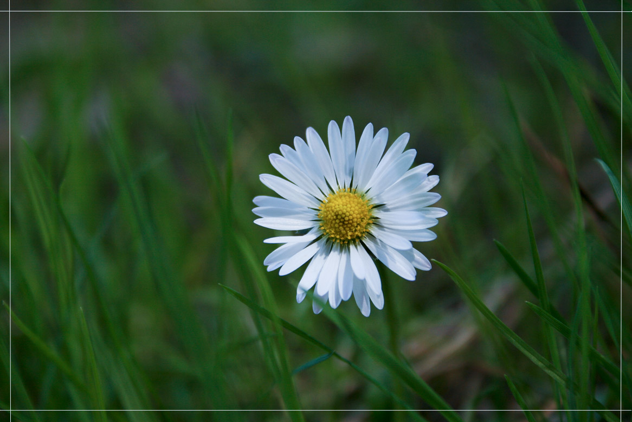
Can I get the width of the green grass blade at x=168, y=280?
0.1 in.
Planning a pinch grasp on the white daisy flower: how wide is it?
0.9 in.
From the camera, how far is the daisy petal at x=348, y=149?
2.6 in.
